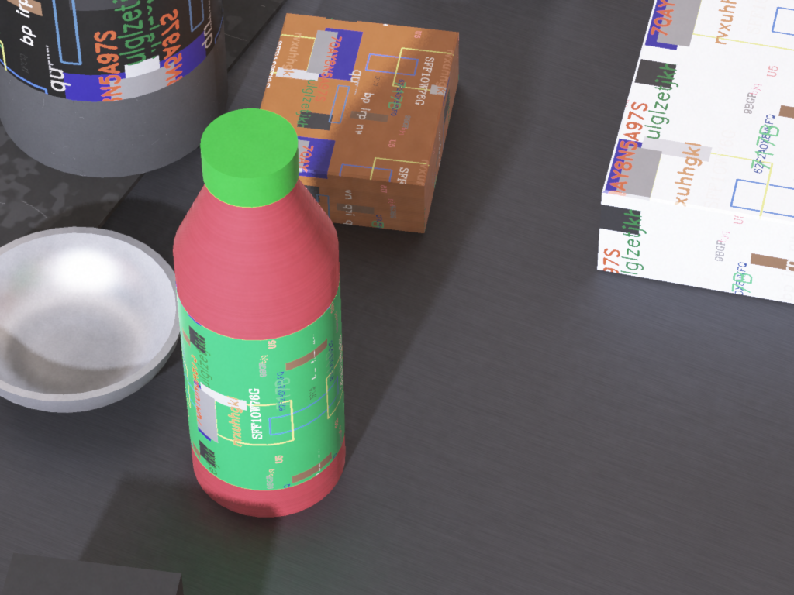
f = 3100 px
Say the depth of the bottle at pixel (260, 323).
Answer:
0.976 metres
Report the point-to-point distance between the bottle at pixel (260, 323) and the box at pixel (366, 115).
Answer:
0.183 metres
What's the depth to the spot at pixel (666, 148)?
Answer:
1.106 metres
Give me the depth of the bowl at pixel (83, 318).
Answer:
1.102 metres
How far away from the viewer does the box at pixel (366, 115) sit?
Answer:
1.140 metres
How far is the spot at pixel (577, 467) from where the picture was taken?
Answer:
1.064 metres
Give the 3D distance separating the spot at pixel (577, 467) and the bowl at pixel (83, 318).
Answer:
0.185 metres
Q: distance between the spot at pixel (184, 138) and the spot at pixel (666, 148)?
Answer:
0.182 metres
